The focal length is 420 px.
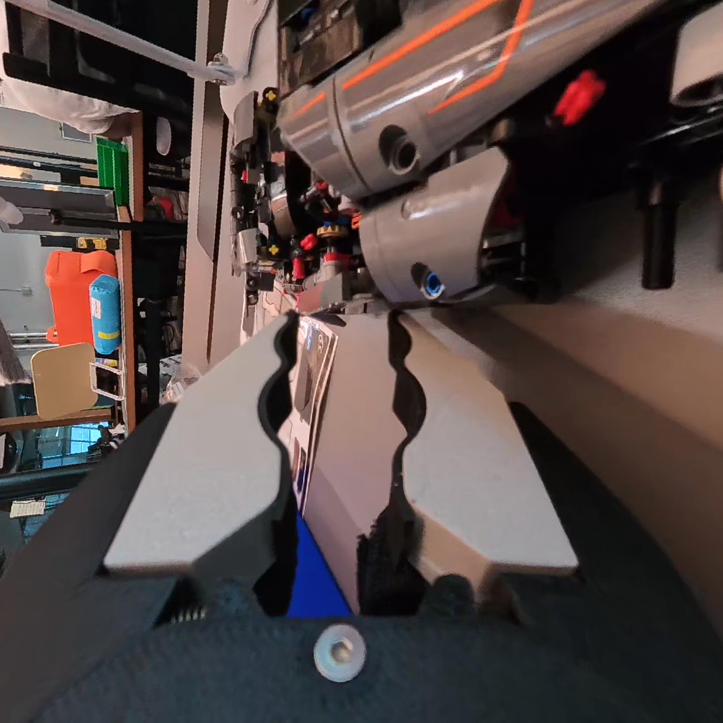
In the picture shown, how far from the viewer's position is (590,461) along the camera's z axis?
0.11 metres

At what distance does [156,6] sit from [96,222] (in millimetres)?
591

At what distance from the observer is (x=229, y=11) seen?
34.2cm

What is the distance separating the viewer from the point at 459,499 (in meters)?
0.07

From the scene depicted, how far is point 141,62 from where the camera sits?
0.90m

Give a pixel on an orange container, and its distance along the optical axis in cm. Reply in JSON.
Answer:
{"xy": [75, 291], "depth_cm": 185.6}

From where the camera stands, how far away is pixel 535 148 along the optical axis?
0.07 m

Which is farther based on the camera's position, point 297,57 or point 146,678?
point 297,57

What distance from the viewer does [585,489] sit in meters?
0.07

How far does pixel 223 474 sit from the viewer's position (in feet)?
0.25

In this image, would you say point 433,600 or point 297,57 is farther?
point 297,57

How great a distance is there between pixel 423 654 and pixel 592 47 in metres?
0.08

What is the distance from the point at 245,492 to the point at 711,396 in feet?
0.30

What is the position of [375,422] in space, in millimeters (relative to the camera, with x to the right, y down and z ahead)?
(6, 28, 191)

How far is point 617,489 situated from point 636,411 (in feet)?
0.07

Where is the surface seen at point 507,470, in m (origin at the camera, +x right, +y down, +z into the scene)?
(0.026, 0.020, 0.078)

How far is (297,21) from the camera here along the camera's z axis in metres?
0.10
